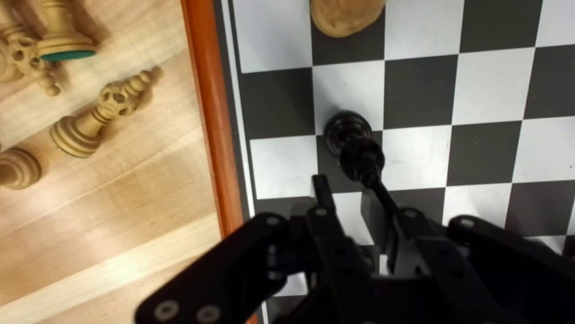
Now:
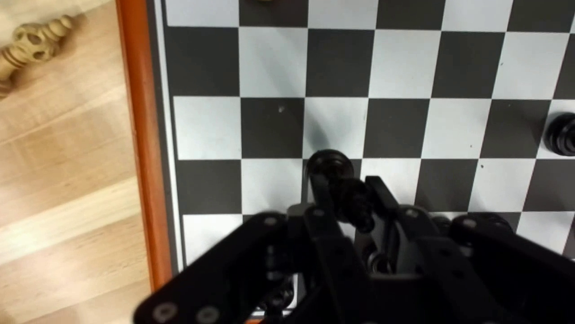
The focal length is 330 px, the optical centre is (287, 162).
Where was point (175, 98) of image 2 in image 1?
[251, 141]
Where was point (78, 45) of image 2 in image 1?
[155, 94]
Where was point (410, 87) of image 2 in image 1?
[499, 110]
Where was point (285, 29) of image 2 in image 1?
[360, 64]
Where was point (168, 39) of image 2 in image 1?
[242, 84]
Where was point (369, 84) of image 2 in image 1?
[452, 111]
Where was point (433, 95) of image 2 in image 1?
[526, 116]
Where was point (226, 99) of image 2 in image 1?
[301, 138]
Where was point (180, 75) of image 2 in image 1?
[256, 119]
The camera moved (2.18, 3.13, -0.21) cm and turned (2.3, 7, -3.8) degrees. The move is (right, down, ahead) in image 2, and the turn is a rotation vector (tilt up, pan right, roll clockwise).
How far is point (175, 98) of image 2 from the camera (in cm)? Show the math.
Match in image 1: (251, 141)
Lens distortion: small
Without the rotation = (251, 141) rotated by (-2.3, -7, 3.8) degrees = (211, 150)
Disparity in y = 150 - 98 = 52 px
Pixels from centre = 150 - 162 = -12 px
Depth = (focal length · move down - pixels from centre · move ahead) / disparity = (330 · 3.13 - (-12) · (-0.21)) / 52 = (1032.9 - 2.52) / 52 = 1030.38 / 52 = 19.8 cm
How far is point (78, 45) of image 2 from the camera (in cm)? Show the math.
Match in image 1: (155, 94)
Lens distortion: small
Without the rotation = (155, 94) rotated by (-2.3, -7, 3.8) degrees = (112, 94)
Disparity in y = 94 - 45 = 49 px
Pixels from centre = 94 - 162 = -68 px
Depth = (focal length · move down - pixels from centre · move ahead) / disparity = (330 · 3.13 - (-68) · (-0.21)) / 49 = (1032.9 - 14.28) / 49 = 1018.62 / 49 = 20.8 cm
